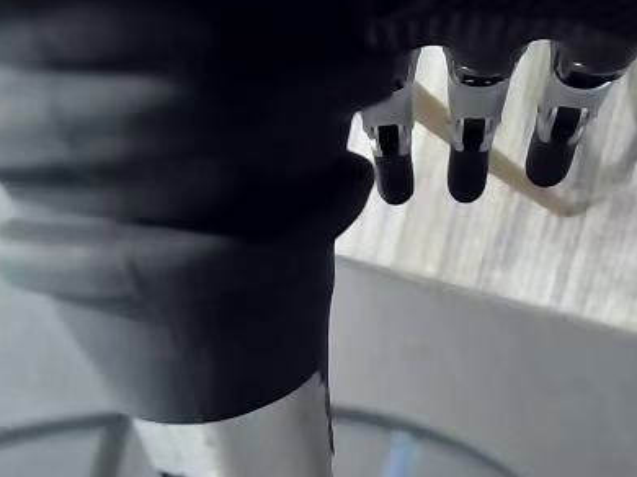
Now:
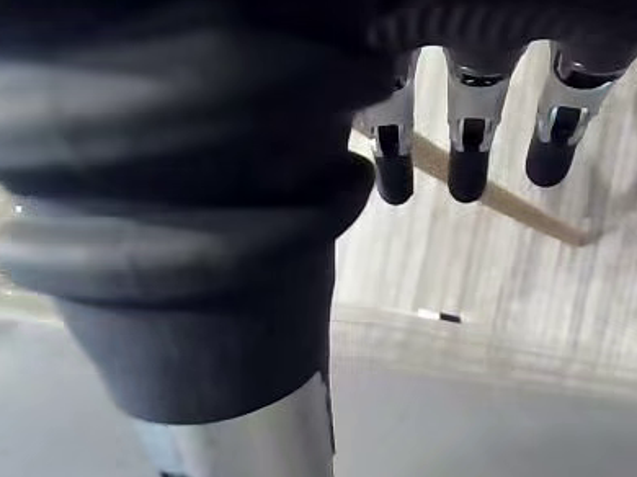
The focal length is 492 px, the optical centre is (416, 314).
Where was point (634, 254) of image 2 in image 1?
[620, 225]
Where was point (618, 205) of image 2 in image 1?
[607, 176]
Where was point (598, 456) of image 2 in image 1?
[621, 390]
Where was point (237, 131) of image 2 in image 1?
on the gripper
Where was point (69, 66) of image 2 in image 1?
on the gripper
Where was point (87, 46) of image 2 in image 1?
on the gripper
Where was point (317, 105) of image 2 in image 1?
on the gripper
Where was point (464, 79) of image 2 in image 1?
on the gripper
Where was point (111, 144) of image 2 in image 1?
on the gripper
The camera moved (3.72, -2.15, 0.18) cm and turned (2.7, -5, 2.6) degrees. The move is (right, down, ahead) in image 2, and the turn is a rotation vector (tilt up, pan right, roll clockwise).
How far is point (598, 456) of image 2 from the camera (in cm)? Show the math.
In image 1: (621, 390)
Lens distortion: small
Corrected for the turn = (621, 390) rotated by (-2.7, 5, -2.6) degrees = (679, 407)
Shift in x = 679 - 598 = 81 px
Pixels from centre = 679 - 416 = 263 px
Depth = (focal length · move right - pixels from centre · move ahead) / shift = (492 · 3.72 - 263 · 0.18) / 81 = (1830.24 - 47.34) / 81 = 1782.9 / 81 = 22.0 cm
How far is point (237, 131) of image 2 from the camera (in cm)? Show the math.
In image 1: it moves with the camera, so can't triangulate
Depth by eye ≈ 4.1 cm
